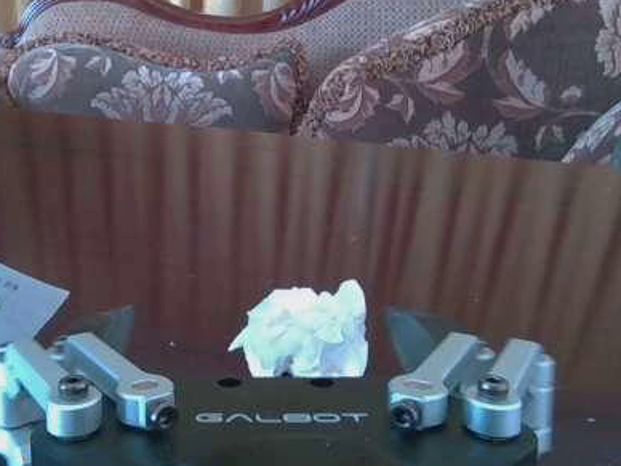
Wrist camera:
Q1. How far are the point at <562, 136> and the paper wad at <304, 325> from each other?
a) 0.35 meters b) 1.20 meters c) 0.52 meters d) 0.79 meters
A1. b)

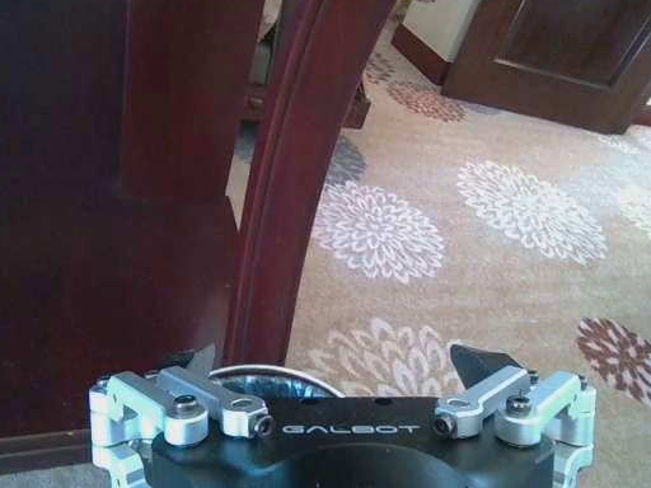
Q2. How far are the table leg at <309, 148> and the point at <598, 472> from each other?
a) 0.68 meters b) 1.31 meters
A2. a)

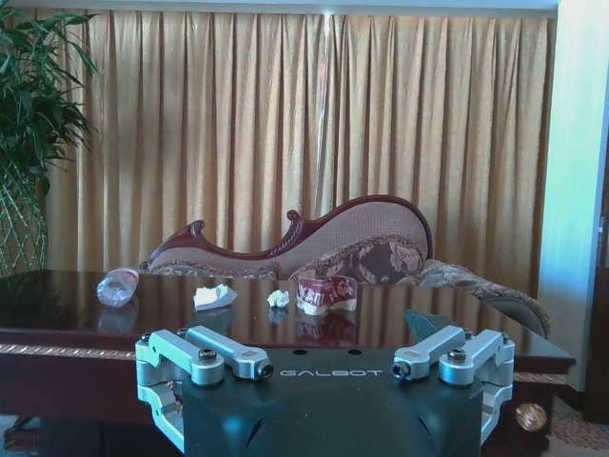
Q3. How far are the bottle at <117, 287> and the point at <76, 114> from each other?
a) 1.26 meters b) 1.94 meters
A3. b)

